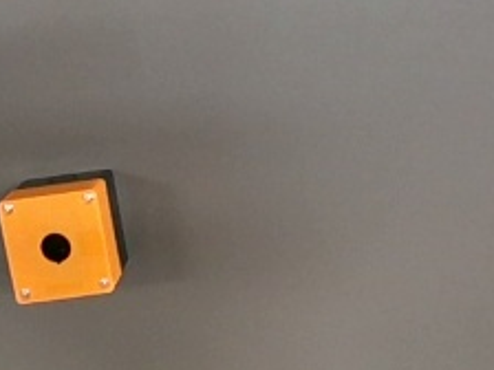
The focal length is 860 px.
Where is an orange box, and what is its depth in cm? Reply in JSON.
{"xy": [65, 241], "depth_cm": 61.4}
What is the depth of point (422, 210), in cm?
67.0
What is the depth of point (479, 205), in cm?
67.0
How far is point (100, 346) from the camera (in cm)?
68.7
